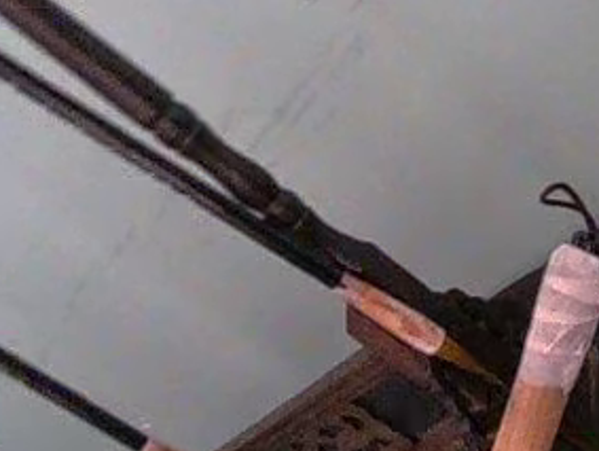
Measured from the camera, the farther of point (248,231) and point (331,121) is point (331,121).
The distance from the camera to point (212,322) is 56.0 centimetres.
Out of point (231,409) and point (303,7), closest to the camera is point (303,7).
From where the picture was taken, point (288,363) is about 56.6 centimetres away.
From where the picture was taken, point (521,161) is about 41.3 centimetres away.
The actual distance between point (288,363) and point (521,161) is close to 23.1 centimetres.
